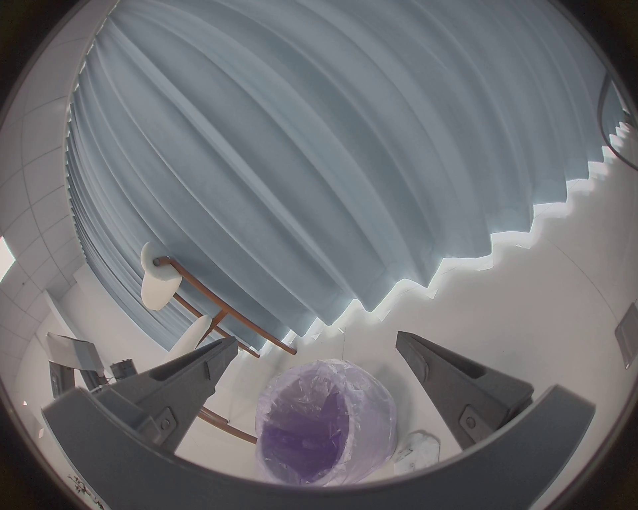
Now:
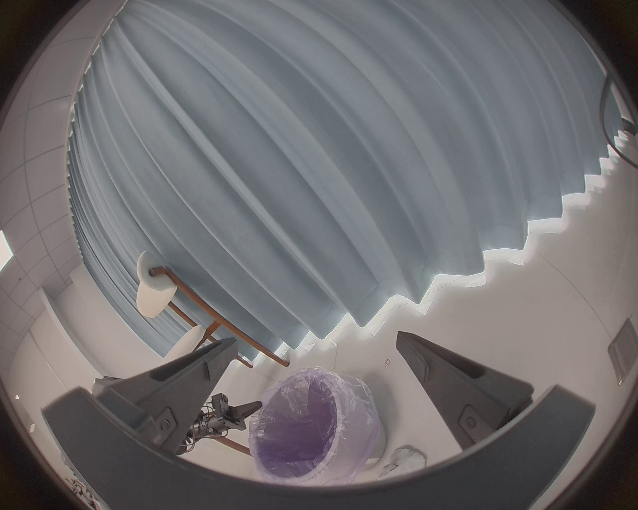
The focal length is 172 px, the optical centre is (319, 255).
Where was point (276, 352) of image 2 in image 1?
[284, 340]
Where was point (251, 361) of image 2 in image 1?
[258, 350]
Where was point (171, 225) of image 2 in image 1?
[174, 215]
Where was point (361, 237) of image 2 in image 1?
[368, 220]
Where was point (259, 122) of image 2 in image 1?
[262, 106]
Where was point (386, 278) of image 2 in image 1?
[394, 262]
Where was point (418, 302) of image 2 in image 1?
[426, 285]
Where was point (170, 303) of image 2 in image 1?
[176, 294]
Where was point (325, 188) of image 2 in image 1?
[331, 170]
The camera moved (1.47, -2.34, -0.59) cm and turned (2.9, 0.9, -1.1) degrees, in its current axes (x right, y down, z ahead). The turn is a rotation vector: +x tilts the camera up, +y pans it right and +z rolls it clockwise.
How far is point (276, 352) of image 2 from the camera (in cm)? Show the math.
Same point in image 1: (284, 340)
Lens distortion: too large to triangulate
Depth by eye ≈ 89.6 cm
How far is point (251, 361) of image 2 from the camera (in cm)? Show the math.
Same point in image 1: (258, 350)
Lens distortion: too large to triangulate
Depth by eye ≈ 96.1 cm
